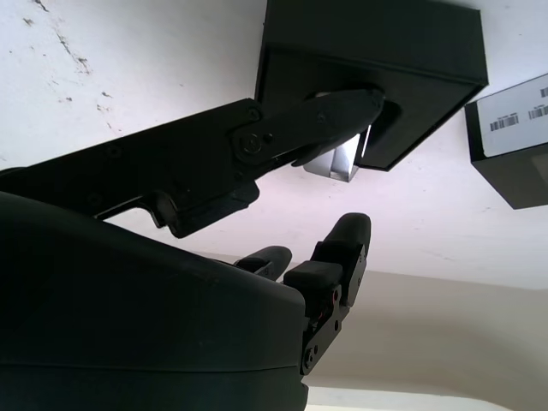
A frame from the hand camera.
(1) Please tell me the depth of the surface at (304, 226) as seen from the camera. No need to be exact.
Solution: 0.47m
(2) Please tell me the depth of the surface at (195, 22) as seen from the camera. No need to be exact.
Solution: 0.16m
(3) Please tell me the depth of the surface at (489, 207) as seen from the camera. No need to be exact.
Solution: 0.39m
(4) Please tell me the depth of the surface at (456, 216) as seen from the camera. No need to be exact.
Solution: 0.42m
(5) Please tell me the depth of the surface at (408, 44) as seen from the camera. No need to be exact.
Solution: 0.14m
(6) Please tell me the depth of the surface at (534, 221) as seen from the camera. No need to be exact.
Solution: 0.43m
